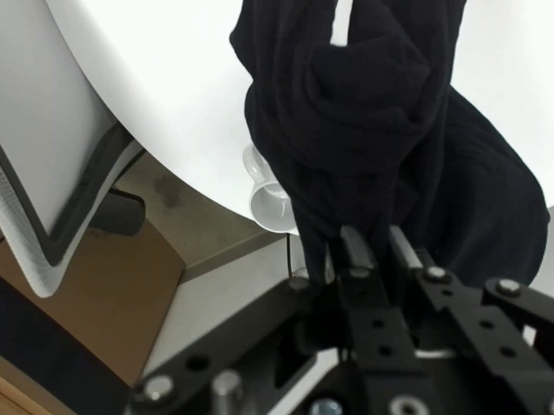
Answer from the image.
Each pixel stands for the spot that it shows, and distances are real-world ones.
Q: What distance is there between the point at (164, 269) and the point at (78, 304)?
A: about 0.38 m
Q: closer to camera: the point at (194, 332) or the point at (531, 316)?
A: the point at (531, 316)
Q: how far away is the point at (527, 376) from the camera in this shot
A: about 0.08 m
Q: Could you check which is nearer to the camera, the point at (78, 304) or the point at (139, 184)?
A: the point at (78, 304)
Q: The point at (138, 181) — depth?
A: about 1.43 m
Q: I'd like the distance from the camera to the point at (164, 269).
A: about 1.51 m
